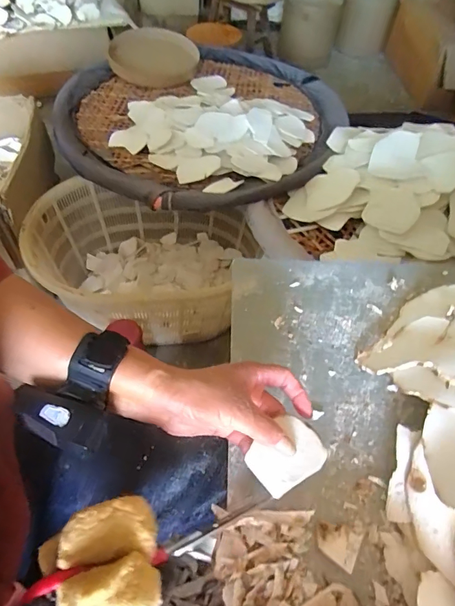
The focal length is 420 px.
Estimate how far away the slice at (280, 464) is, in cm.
34.4
